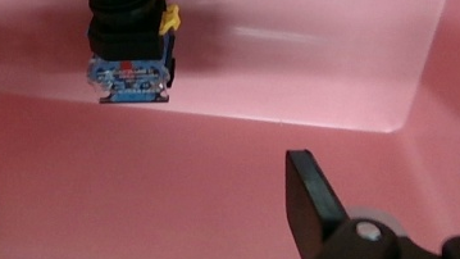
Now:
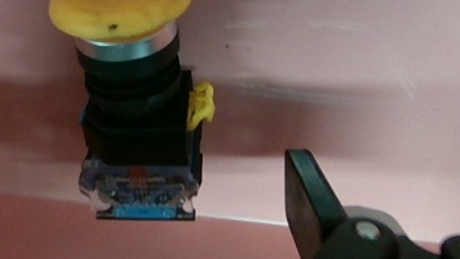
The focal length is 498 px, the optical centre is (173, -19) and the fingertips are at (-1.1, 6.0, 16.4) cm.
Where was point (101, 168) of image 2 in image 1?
[102, 63]
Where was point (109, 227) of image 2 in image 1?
[109, 112]
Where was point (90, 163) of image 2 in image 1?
[94, 60]
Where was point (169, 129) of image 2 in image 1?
[147, 33]
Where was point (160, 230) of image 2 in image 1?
[145, 112]
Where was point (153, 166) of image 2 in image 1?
[136, 60]
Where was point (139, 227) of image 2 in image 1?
[130, 111]
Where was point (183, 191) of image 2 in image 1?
[159, 80]
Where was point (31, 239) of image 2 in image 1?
[52, 125]
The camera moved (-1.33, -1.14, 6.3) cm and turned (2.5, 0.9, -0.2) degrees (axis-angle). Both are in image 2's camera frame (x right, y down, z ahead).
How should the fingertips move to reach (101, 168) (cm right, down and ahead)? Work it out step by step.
Same point in image 1: (102, 63)
Lens distortion: small
Corrected for the turn = (102, 63) rotated by (-2.5, -0.9, 0.2) degrees = (93, 85)
Parallax in y = 85 - 168 = -83 px
Pixels from centre = 85 - (-19) = 104 px
Depth = (focal length * move down - pixels from centre * move ahead) / parallax = (498 * (-1.14) - 104 * 6.3) / (-83) = (-567.72 - 655.2) / (-83) = -1222.92 / (-83) = 14.7 cm
Right of the camera = (x - centre x) * depth / focal length = (101 - 173) * 14.7 / 498 = -2.1 cm
Down from the camera = (y - centre y) * depth / focal length = (168 - (-19)) * 14.7 / 498 = 5.5 cm
Offset = (right, down, depth) - fingertips = (-2.1, 5.5, 14.7) - (-1.1, 6.0, 16.4) = (-1.0, -0.5, -1.7) cm
Would closing now pinch that exact spot? yes
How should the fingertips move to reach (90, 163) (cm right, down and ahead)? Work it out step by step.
Same point in image 1: (94, 60)
Lens distortion: small
Corrected for the turn = (94, 60) rotated by (-2.5, -0.9, 0.2) degrees = (85, 82)
Parallax in y = 82 - 163 = -81 px
Pixels from centre = 82 - (-19) = 101 px
Depth = (focal length * move down - pixels from centre * move ahead) / parallax = (498 * (-1.14) - 101 * 6.3) / (-81) = (-567.72 - 636.3) / (-81) = -1204.02 / (-81) = 14.9 cm
Right of the camera = (x - centre x) * depth / focal length = (90 - 173) * 14.9 / 498 = -2.5 cm
Down from the camera = (y - centre y) * depth / focal length = (163 - (-19)) * 14.9 / 498 = 5.4 cm
Offset = (right, down, depth) - fingertips = (-2.5, 5.4, 14.9) - (-1.1, 6.0, 16.4) = (-1.4, -0.6, -1.5) cm
Would closing now pinch that exact spot? yes
